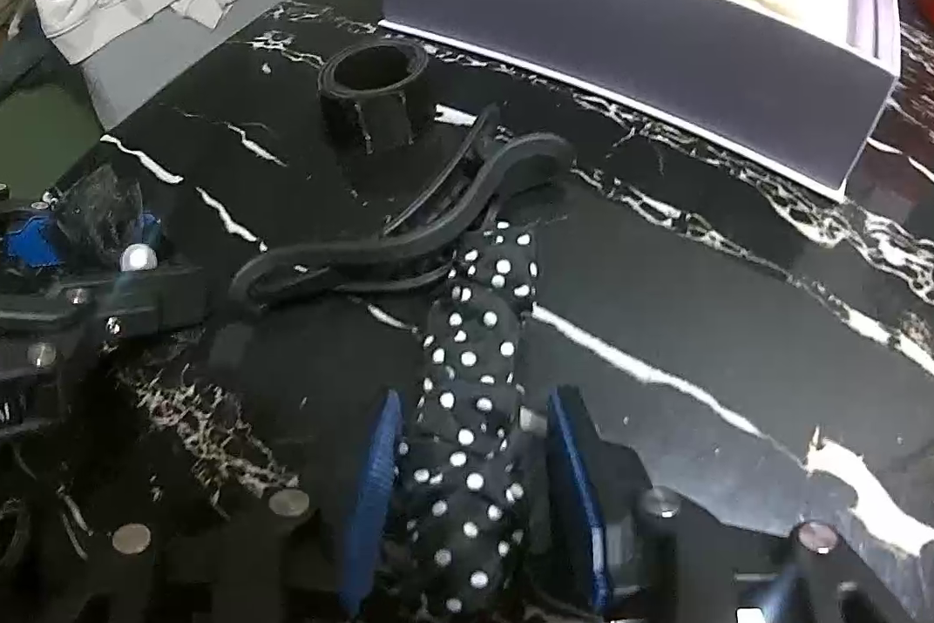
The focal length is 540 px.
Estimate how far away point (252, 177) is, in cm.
19.4
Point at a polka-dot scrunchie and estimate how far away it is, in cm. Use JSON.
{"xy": [464, 509], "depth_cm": 9.6}
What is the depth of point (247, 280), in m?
0.146
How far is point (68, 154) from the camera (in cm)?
70.2
